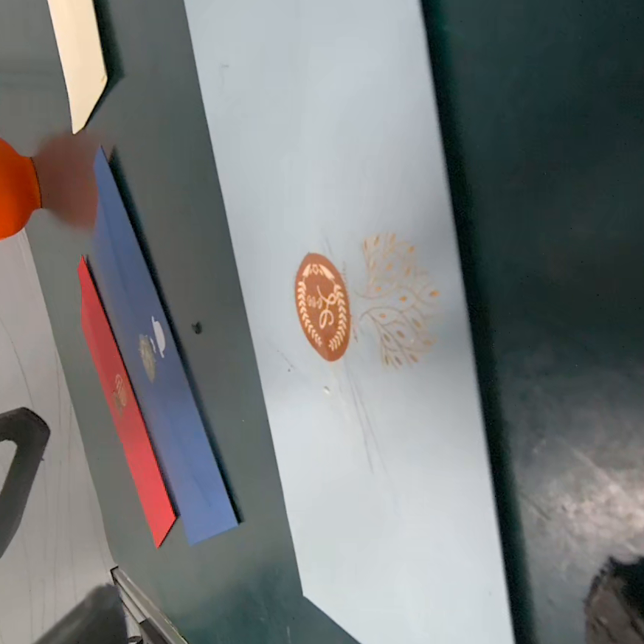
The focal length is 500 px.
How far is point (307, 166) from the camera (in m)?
0.143
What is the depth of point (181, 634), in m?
0.416
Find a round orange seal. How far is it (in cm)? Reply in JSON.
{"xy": [323, 304], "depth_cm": 15.1}
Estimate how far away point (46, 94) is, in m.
0.393
